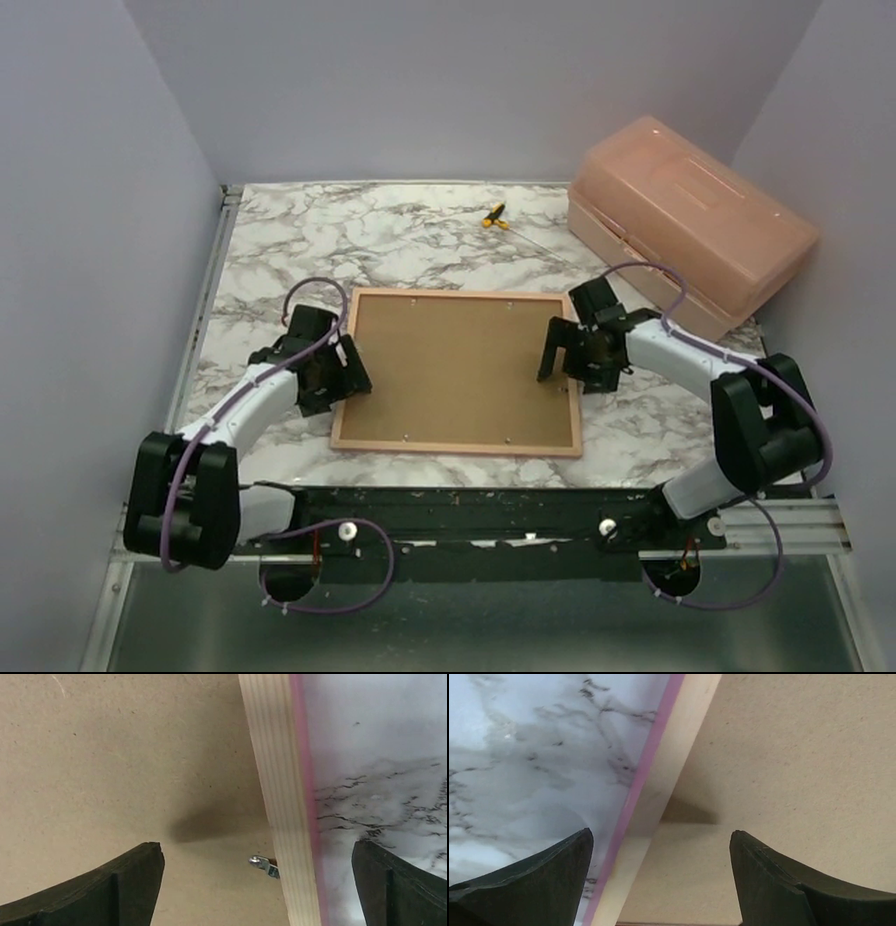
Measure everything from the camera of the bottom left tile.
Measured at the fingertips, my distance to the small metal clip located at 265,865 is 1.9 centimeters.
